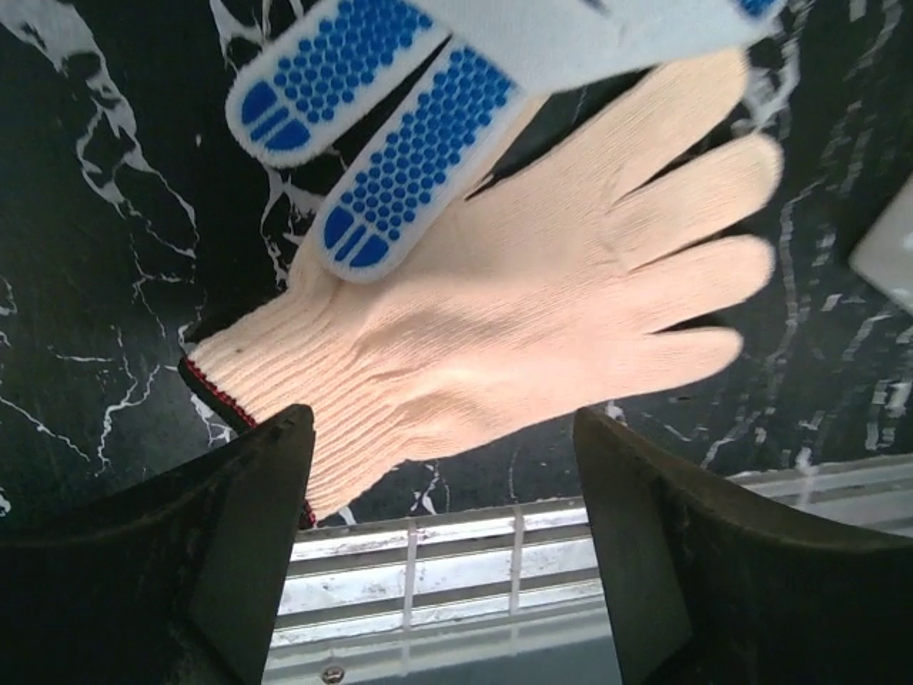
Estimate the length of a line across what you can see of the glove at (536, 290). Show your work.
Physical size ≈ 20.7 cm
Endpoints: (254, 424), (778, 177)
Apparent size = √((778 − 254)² + (424 − 177)²) = 579 px
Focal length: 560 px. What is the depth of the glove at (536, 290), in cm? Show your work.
Depth = focal length × physical size ÷ apparent size = 560 × 20.7 ÷ 579 = 20.0 cm
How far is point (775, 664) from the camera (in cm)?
6.3
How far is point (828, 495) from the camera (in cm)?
29.6
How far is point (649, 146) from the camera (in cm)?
18.6
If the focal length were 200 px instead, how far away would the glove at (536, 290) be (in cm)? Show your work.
Depth = focal length × physical size ÷ apparent size = 200 × 20.7 ÷ 579 = 7.2 cm
